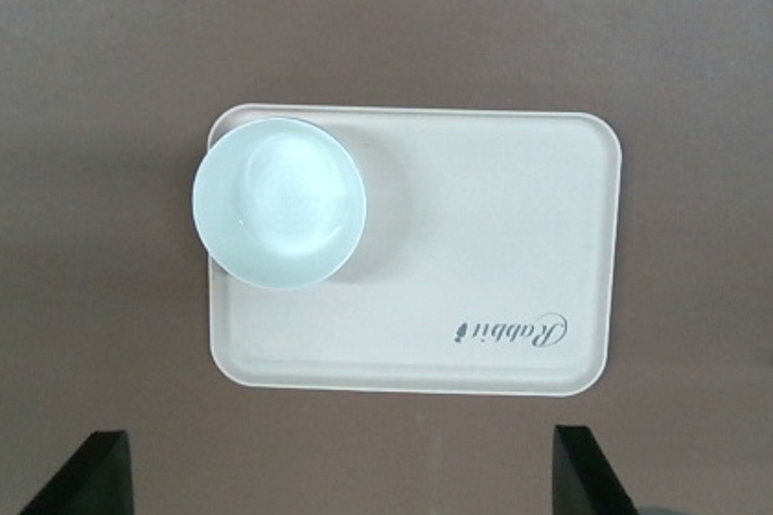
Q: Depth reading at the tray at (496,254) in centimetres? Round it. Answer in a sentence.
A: In this image, the depth of the tray at (496,254) is roughly 55 centimeters.
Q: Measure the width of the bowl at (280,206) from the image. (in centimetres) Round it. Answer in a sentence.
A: A gripper closing on the bowl at (280,206) needs an opening of about 12 centimeters.
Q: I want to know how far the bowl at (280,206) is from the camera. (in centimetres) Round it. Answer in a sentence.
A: The distance between the lens and the bowl at (280,206) is 53 centimeters.
